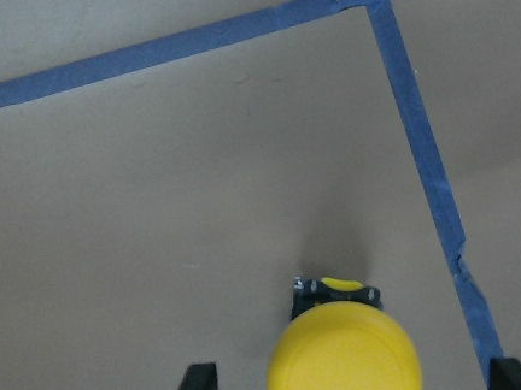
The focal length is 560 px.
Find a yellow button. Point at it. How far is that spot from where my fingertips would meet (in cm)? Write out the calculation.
Where the fingertips would meet: pixel (351, 384), depth ≈ 16.0 cm
Yellow button: pixel (344, 376), depth ≈ 16.2 cm
Ahead = object depth - fingertip depth = 16.2 - 16.0 = 0.2 cm
Right of the fingertips ≈ -0.2 cm
Down from the fingertips ≈ -0.2 cm
Straight-line distance = sqrt(ahead^2 + right^2 + down^2) = sqrt(0.2^2 + (-0.2)^2 + (-0.2)^2) = 0.3 cm
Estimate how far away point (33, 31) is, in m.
0.220
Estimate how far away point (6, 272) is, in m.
0.215
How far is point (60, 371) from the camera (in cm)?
21.3
